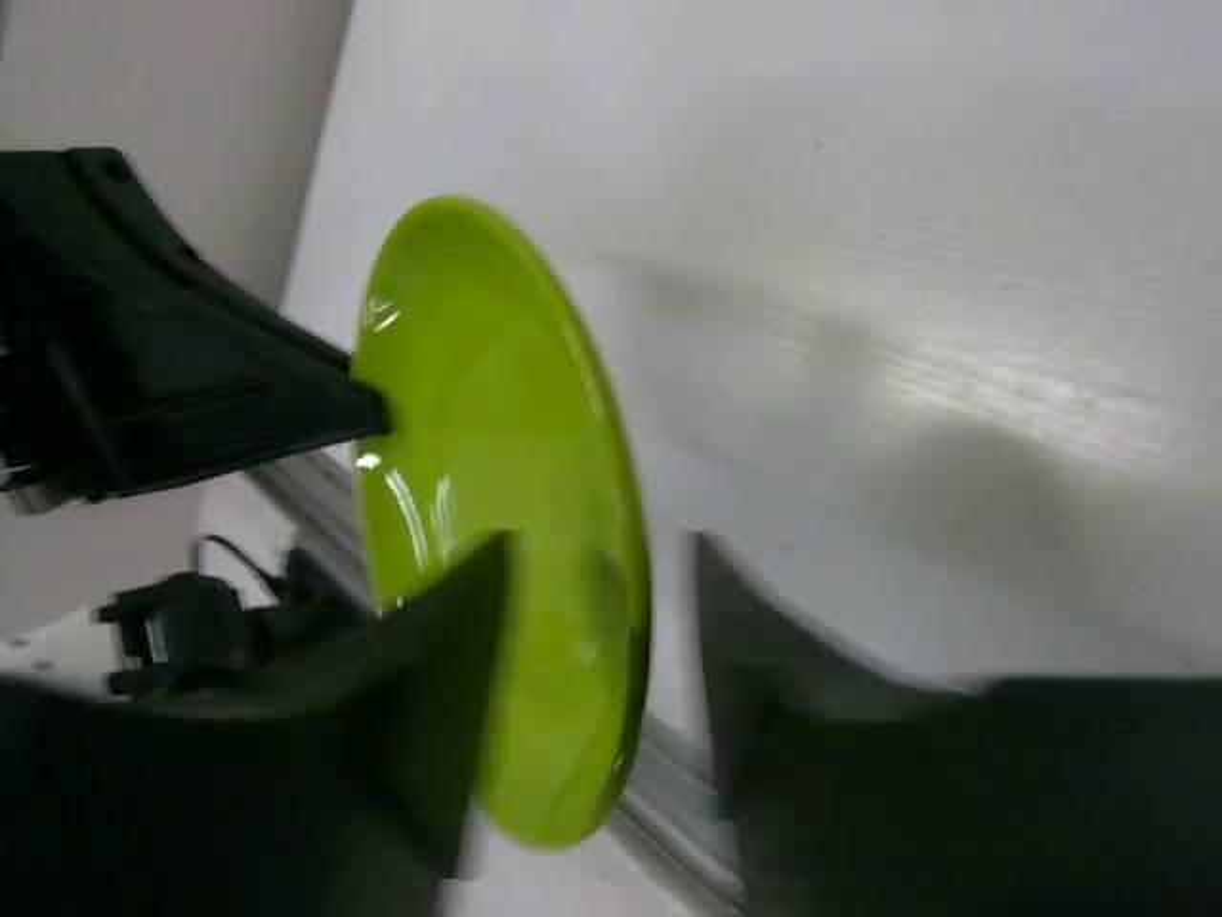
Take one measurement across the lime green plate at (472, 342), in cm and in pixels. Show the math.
Actual size ≈ 13.9 cm
Edges: (452, 199), (552, 846)
Apparent size = √((552 − 452)² + (846 − 199)²) = 655 px
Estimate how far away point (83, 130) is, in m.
0.59
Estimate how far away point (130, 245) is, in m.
0.22
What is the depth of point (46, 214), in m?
0.20
